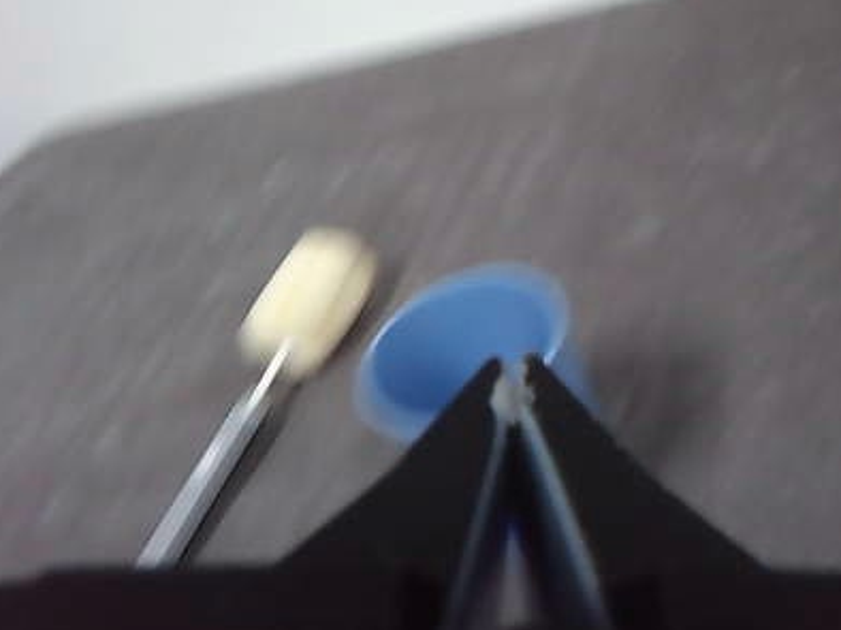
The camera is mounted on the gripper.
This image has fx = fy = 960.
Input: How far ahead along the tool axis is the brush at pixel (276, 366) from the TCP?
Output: That'd be 36 centimeters.
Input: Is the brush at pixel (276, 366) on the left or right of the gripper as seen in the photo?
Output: I'd say left.
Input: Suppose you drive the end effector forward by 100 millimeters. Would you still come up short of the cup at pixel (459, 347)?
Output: Yes.
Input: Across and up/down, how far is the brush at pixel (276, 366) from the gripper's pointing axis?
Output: Aligning the claw with the brush at pixel (276, 366) in the tool frame takes 13 centimeters to the left and 22 centimeters down.
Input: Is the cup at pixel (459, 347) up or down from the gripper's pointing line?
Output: In the tool frame, pointing straight at the cup at pixel (459, 347) requires the gripper to move down.
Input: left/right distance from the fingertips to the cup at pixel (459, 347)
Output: 2 centimeters to the left to line up with the cup at pixel (459, 347).
